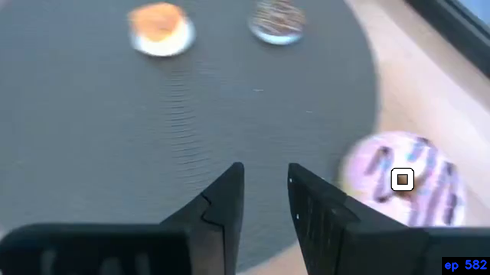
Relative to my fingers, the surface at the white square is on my right.
